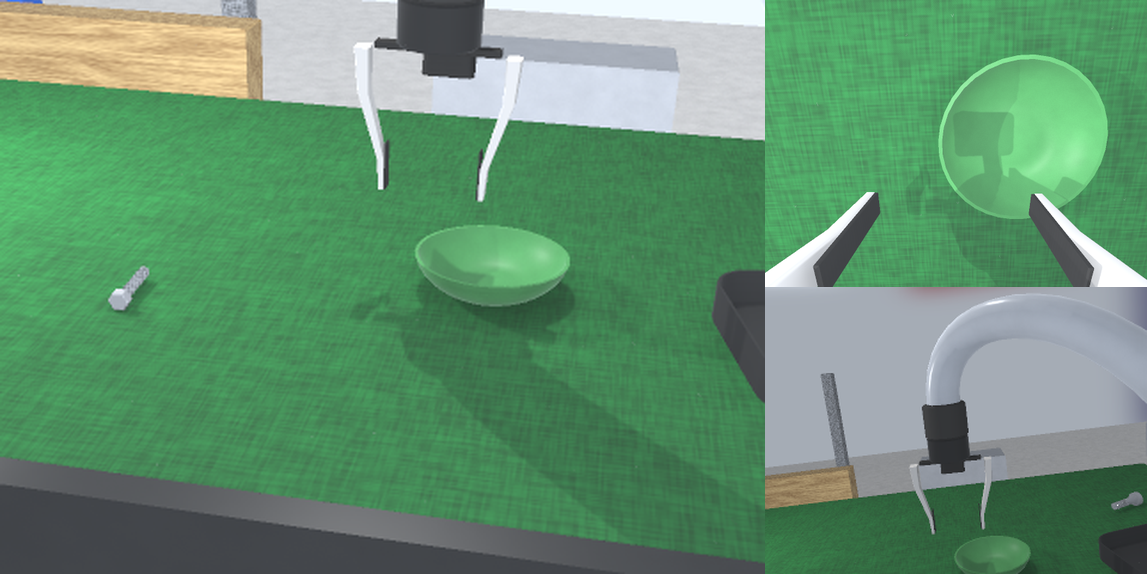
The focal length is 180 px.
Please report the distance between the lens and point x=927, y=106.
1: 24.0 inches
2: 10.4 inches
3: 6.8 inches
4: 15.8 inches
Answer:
3
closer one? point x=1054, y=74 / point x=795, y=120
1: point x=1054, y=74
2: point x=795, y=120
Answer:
1
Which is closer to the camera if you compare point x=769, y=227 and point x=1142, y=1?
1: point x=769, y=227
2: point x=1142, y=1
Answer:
2
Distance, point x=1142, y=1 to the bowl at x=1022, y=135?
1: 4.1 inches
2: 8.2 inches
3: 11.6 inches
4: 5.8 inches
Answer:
4
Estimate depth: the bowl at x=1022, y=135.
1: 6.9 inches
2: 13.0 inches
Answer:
1
